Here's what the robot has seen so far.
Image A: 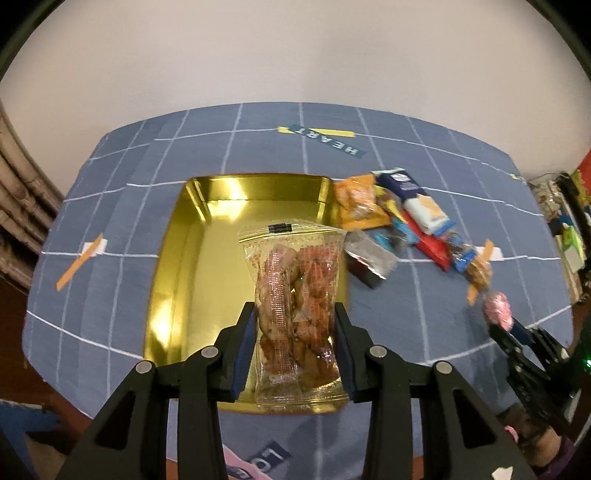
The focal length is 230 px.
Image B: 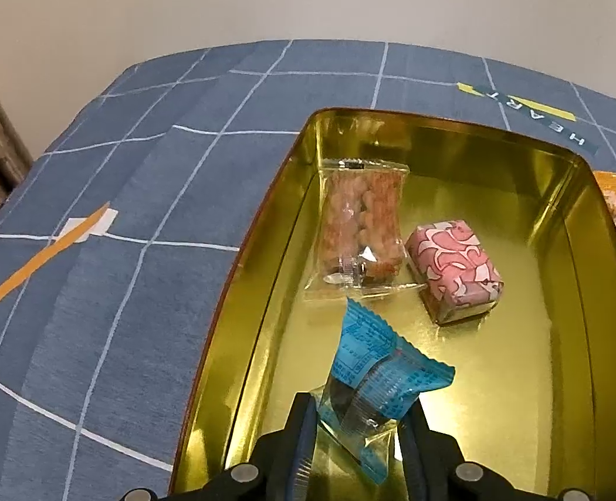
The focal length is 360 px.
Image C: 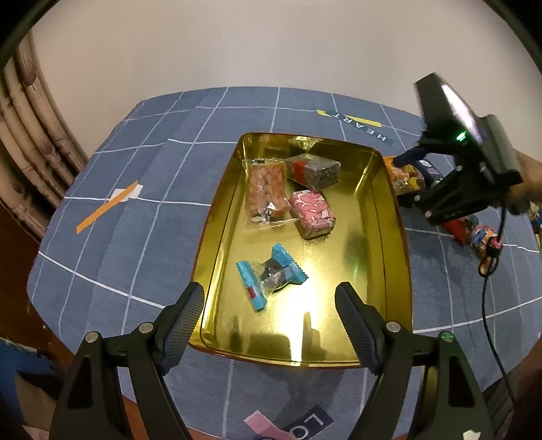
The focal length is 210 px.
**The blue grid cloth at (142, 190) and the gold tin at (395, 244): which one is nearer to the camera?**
The gold tin is closest.

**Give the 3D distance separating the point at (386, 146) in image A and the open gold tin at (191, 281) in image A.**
They're about 38.3 centimetres apart.

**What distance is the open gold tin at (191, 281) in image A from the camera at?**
It's about 23.7 centimetres away.

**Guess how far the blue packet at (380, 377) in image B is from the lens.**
Looks like 10.1 centimetres.

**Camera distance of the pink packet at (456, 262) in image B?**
16.1 centimetres from the camera.

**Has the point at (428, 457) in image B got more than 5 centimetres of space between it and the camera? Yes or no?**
yes

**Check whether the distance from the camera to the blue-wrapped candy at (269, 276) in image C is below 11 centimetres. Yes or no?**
no

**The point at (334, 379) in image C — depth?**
It's 14.7 centimetres away.

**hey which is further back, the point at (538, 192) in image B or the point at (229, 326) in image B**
That would be the point at (538, 192) in image B.

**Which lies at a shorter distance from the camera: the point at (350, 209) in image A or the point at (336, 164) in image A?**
The point at (350, 209) in image A is nearer.

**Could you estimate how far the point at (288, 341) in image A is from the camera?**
10.7 centimetres, roughly.

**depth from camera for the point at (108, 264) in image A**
About 23.8 centimetres from the camera.

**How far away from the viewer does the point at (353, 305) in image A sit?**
I'd say 23.3 centimetres.

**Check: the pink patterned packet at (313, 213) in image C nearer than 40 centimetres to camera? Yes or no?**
yes

